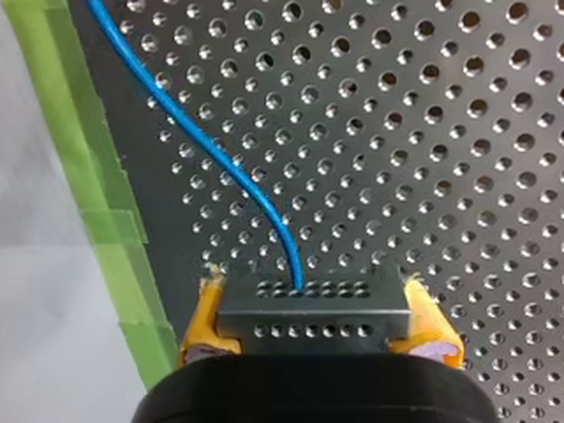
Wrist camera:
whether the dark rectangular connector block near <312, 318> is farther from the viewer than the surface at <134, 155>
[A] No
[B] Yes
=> [A]
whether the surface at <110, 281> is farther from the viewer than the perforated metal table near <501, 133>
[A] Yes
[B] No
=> [A]
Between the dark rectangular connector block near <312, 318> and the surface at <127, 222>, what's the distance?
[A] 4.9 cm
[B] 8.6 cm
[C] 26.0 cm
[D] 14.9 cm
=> [C]
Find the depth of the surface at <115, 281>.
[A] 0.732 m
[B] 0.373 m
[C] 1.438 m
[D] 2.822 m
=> [B]
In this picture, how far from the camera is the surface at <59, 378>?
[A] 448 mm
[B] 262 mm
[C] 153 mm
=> [A]
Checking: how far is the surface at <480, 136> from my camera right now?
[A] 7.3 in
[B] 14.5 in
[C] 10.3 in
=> [C]
